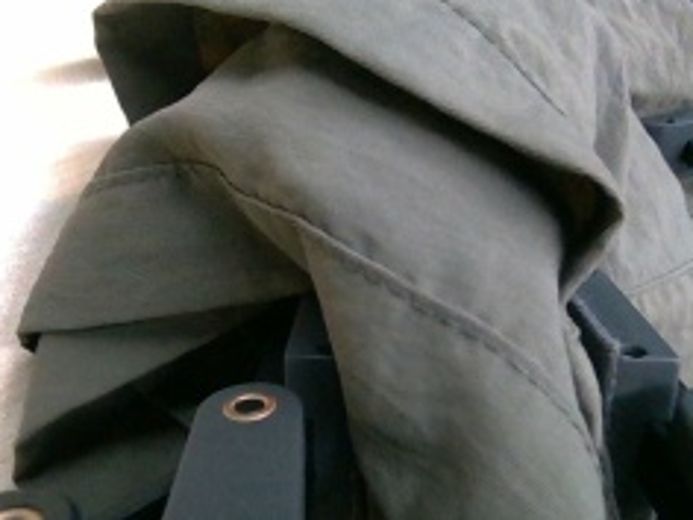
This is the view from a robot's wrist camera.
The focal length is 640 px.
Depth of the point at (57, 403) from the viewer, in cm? The point at (57, 403) has a depth from the camera of 9.6 centimetres.
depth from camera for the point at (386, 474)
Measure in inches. The point at (386, 474) is at a depth of 2.7 inches.
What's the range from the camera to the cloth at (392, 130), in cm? From the lens, the cloth at (392, 130) is about 8.3 centimetres away.
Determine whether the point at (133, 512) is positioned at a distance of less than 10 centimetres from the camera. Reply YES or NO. YES.
